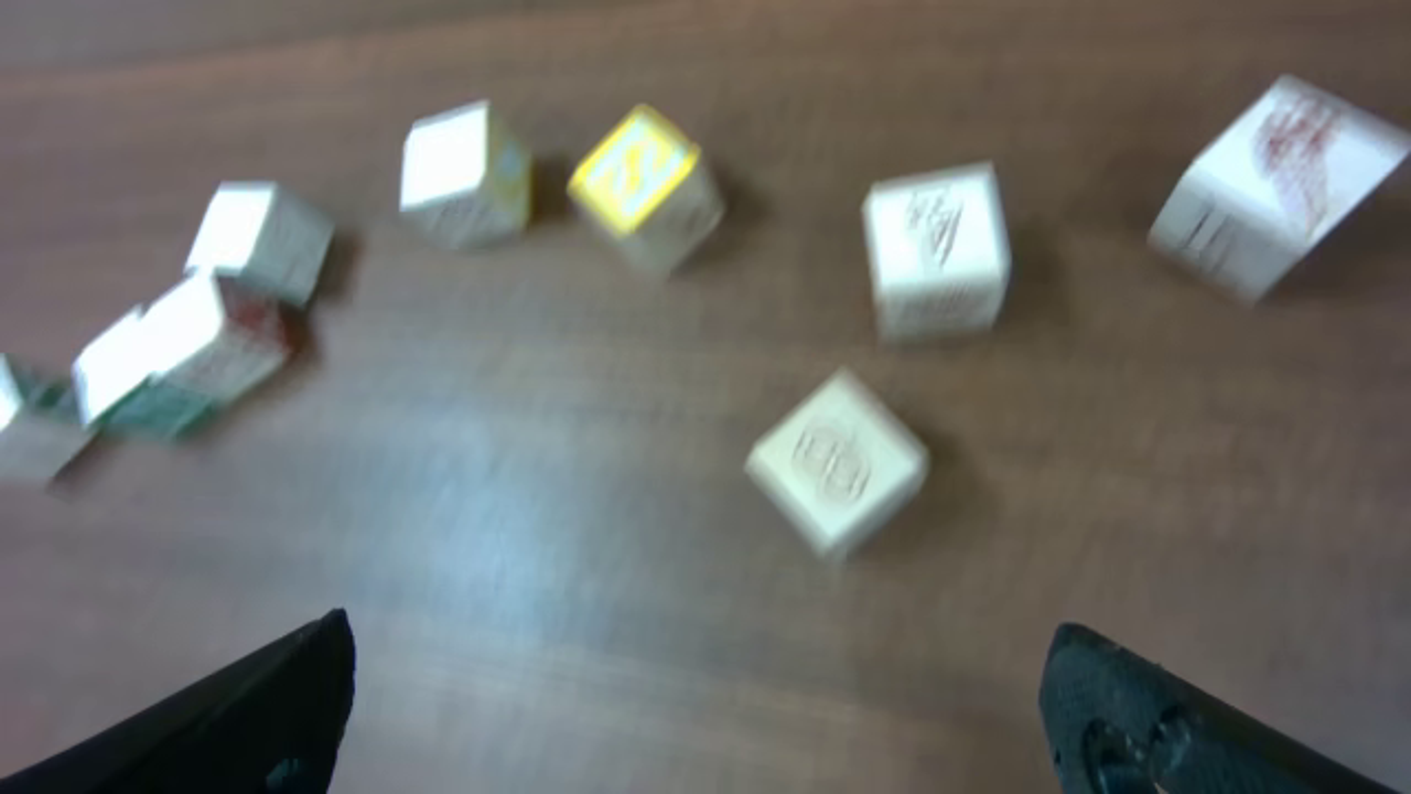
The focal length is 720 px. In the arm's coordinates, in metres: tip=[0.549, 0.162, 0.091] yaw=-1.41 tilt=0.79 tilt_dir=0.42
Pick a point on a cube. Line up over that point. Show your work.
Cube: at (1306, 155)
Where the gripper would land: (793, 650)
Gap right in the image ≈ 0.122 m
Gap up in the image ≈ 0.105 m
Image right, in the arm's axes = (cos(yaw), sin(yaw)) = (cos(-1.41), sin(-1.41)) = (0.160, -0.987)
Image up, in the arm's axes = (-sin(yaw), cos(yaw)) = (0.987, 0.160)
Move = gap right * image right + gap up * image up = 0.122 * (0.160, -0.987) + 0.105 * (0.987, 0.160) = (0.123, -0.104) m
Goal = tip + move = (0.549, 0.162) + (0.123, -0.104) = (0.672, 0.058) m
Length of the move = sqrt(0.123^2 + (-0.104)^2) = 0.161 m
Lined up already (within 0.02 m)? 0.161 >= 0.02, so no
